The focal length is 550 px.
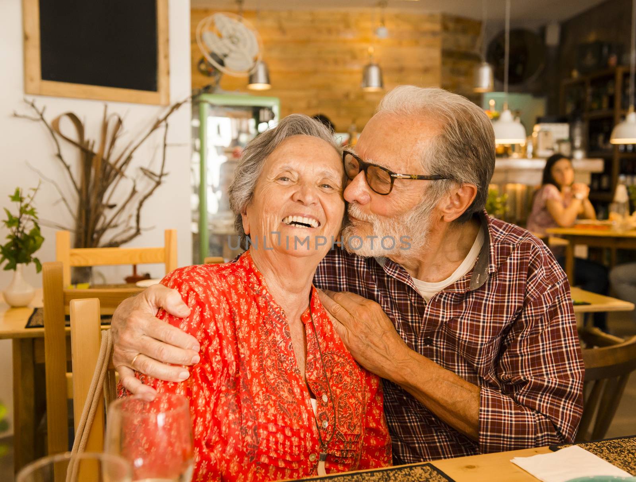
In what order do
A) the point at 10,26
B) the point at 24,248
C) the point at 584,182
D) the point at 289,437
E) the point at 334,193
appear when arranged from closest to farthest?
the point at 289,437, the point at 334,193, the point at 24,248, the point at 10,26, the point at 584,182

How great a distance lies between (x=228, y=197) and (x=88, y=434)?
0.72m

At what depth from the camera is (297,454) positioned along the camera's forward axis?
4.07 feet

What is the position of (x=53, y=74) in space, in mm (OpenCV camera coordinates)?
(-1596, -1004, 3305)

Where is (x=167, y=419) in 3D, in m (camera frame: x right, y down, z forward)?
(-0.18, 0.21, 0.65)

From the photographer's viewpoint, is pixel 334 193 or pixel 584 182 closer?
pixel 334 193

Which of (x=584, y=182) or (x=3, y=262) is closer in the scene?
(x=3, y=262)

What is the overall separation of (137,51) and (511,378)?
3.12 metres

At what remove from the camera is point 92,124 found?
11.3 feet

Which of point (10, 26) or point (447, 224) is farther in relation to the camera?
point (10, 26)

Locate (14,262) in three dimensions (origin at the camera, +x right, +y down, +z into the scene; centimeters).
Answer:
(-136, 10, 245)

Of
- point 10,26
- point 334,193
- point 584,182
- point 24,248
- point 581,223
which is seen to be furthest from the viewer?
point 584,182

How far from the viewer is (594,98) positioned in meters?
8.37

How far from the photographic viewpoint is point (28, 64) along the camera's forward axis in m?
3.22

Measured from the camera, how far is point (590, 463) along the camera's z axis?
954mm

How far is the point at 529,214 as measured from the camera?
26.1ft

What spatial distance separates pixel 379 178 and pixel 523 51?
844 cm

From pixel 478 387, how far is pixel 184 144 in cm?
287

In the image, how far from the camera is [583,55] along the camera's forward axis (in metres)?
8.44

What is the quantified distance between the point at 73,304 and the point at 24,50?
8.91 ft

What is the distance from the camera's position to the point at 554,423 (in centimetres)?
135

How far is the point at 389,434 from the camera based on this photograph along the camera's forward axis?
156 centimetres

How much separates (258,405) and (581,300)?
2.25 meters
